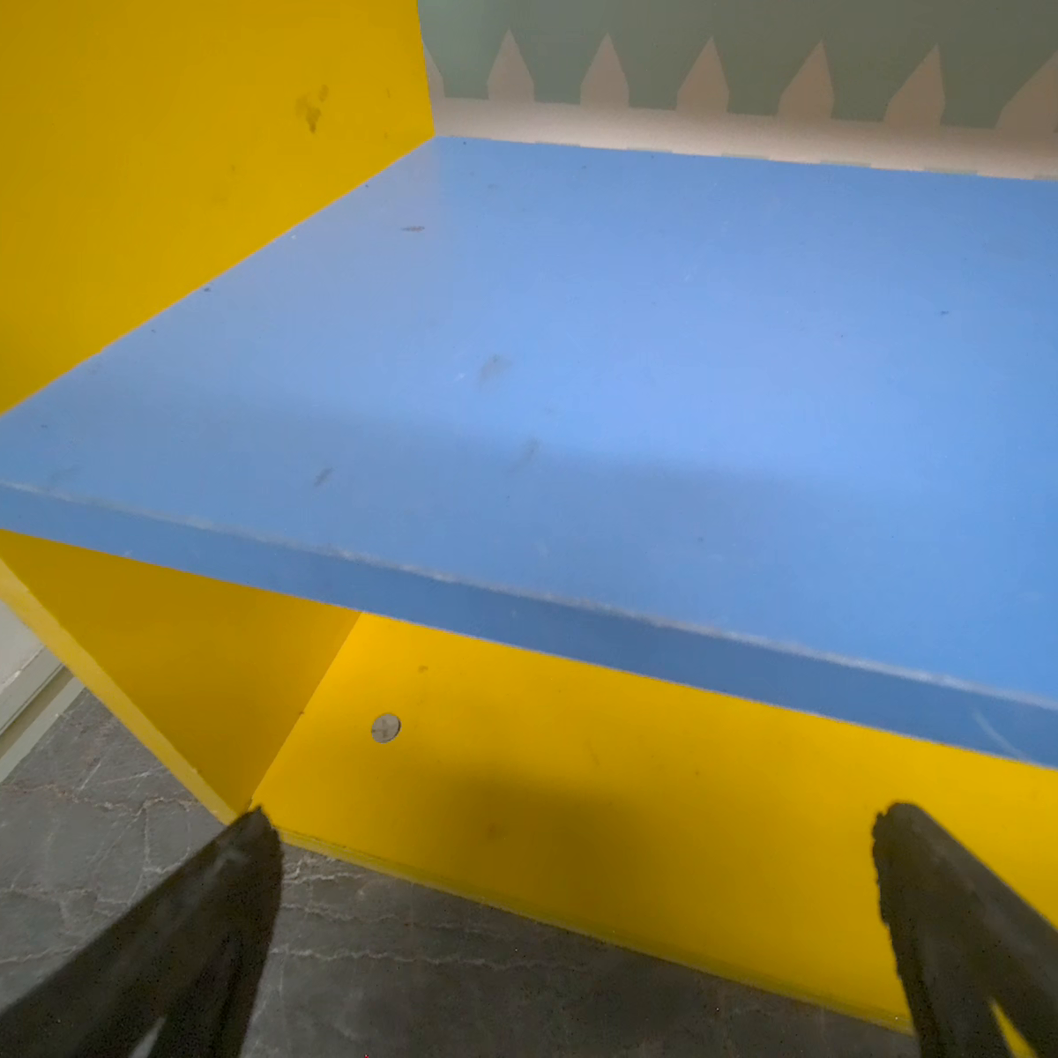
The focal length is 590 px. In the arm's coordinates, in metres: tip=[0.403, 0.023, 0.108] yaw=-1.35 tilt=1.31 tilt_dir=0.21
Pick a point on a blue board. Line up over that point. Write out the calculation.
Blue board: at (939, 457)
Spot straight below the gripper: (568, 1000)
Offset right in the image ~ 0.059 m
Offset up in the image ~ 0.041 m
Image right, in the arm's axes = (cos(yaw), sin(yaw)) = (cos(-1.35), sin(-1.35)) = (0.219, -0.976)
Image up, in the arm's axes = (-sin(yaw), cos(yaw)) = (0.976, 0.219)
Move = offset right * image right + offset up * image up = 0.059 * (0.219, -0.976) + 0.041 * (0.976, 0.219) = (0.053, -0.049) m
Goal = tip + move = (0.403, 0.023) + (0.053, -0.049) = (0.456, -0.026) m
Length of the move = sqrt(0.053**2 + (-0.049)**2) = 0.072 m
Lined up before the move (within 0.02 m)? 0.072 >= 0.02, so no
